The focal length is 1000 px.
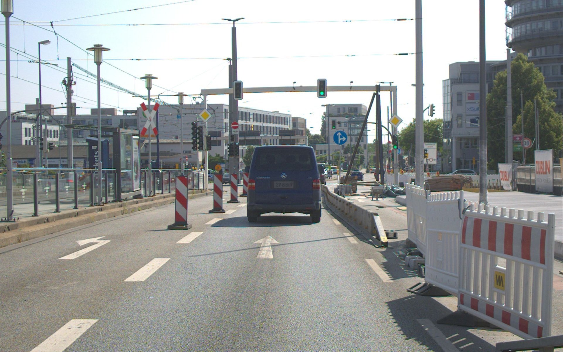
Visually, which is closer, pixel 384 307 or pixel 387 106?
pixel 384 307

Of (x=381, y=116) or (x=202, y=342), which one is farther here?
(x=381, y=116)

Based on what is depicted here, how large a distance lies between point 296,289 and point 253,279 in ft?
3.52

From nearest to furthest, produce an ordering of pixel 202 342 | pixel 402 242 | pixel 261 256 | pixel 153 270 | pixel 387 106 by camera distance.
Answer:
pixel 202 342 < pixel 153 270 < pixel 261 256 < pixel 402 242 < pixel 387 106

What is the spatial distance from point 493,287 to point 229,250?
9.05m

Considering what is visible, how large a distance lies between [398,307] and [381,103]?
4638 centimetres

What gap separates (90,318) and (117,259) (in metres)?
5.87

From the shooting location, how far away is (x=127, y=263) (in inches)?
585

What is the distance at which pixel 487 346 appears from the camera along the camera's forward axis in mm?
8394

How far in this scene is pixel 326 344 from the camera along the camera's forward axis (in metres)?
8.36

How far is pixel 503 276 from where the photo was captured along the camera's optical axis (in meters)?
8.36

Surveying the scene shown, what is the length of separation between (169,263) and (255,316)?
205 inches

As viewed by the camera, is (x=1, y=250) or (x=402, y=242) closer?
(x=1, y=250)

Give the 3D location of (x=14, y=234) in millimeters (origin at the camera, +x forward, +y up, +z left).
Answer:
(18094, -1108, 4767)

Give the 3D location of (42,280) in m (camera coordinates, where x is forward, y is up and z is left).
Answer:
(12.66, -1.36, 2.99)

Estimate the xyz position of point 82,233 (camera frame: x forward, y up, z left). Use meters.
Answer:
(20.94, -1.26, 4.11)

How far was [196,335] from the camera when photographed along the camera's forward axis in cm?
880

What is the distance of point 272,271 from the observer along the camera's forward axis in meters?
13.7

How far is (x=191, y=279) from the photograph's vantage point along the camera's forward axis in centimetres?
1283

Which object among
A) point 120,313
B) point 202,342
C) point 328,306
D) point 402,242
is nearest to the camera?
point 202,342

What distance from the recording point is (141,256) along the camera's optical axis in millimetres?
15900

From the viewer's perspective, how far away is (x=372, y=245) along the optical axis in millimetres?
18209

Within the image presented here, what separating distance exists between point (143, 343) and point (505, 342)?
304cm
